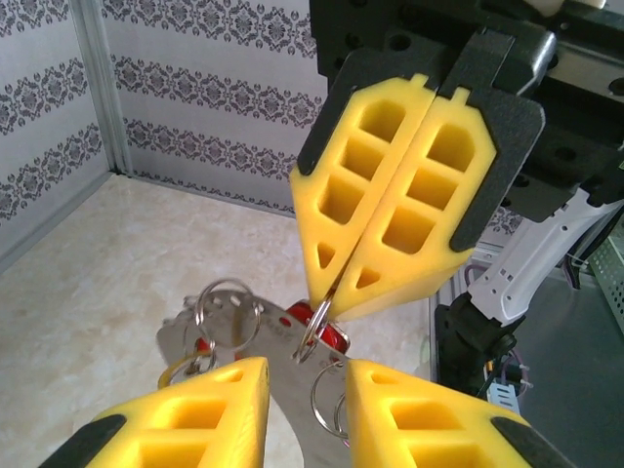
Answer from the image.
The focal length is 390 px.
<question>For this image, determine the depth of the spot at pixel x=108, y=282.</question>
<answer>About 0.629m.</answer>
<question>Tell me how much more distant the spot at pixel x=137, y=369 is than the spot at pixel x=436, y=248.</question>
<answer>About 0.432m.</answer>
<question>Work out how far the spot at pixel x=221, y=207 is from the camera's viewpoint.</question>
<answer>About 0.817m.</answer>
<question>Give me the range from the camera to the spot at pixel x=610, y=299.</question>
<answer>About 0.734m.</answer>
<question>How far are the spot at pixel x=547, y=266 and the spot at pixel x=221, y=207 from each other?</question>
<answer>About 0.604m.</answer>
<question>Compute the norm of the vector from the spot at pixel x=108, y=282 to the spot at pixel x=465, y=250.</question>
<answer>About 0.659m.</answer>
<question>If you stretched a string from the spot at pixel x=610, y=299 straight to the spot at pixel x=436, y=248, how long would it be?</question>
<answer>About 0.846m.</answer>
